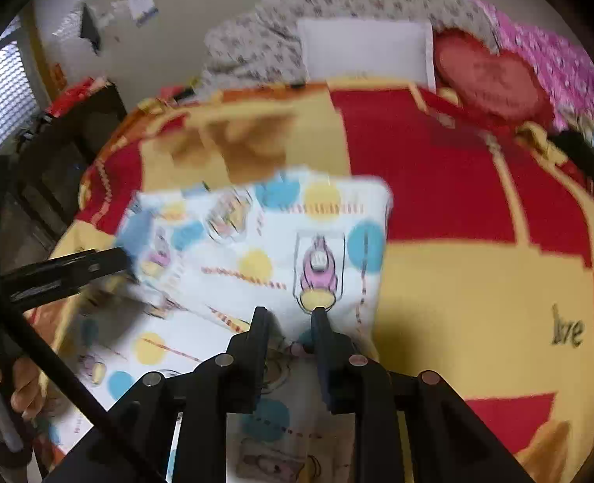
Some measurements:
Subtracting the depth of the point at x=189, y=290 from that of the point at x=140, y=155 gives 0.108 metres.
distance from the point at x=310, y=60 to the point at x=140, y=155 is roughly 0.528 metres
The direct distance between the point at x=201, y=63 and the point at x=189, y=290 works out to 1.332 metres.
